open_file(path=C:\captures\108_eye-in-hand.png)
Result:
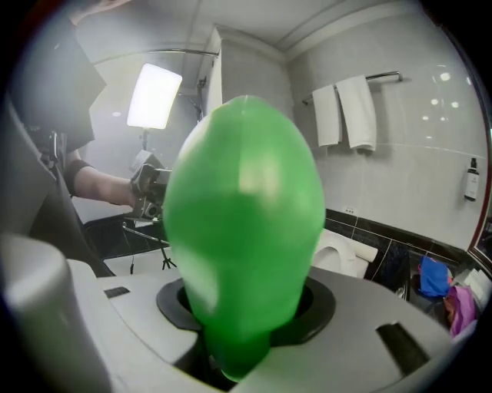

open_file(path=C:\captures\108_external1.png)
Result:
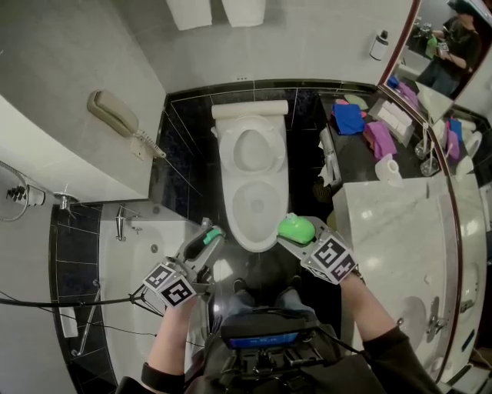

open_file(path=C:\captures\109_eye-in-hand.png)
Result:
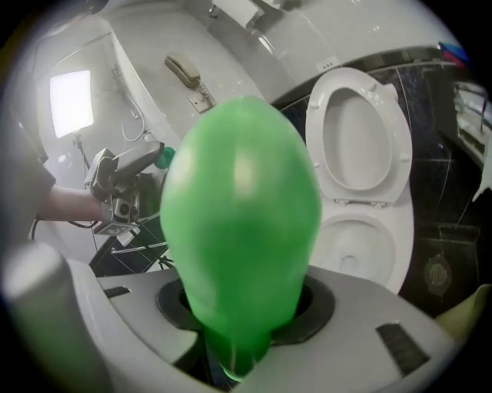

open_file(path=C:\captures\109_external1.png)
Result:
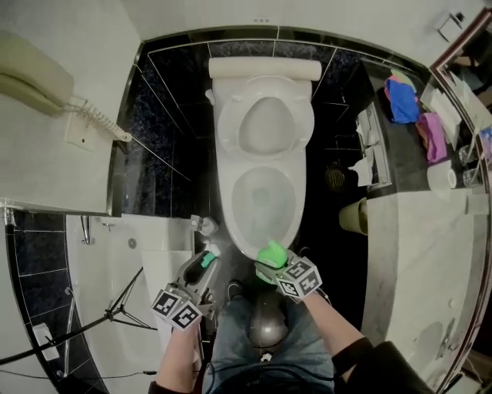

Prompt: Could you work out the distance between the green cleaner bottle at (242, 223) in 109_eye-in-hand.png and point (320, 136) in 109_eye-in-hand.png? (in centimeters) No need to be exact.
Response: 44

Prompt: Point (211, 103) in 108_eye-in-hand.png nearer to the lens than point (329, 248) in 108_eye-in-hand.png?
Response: no

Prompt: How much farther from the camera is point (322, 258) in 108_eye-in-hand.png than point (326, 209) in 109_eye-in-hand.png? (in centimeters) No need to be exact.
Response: 9

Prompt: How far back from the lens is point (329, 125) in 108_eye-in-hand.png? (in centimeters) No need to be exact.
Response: 49

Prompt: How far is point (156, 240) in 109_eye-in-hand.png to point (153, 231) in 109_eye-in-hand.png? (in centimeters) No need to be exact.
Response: 10

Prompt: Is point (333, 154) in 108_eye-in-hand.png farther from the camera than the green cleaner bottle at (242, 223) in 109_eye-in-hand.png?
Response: yes

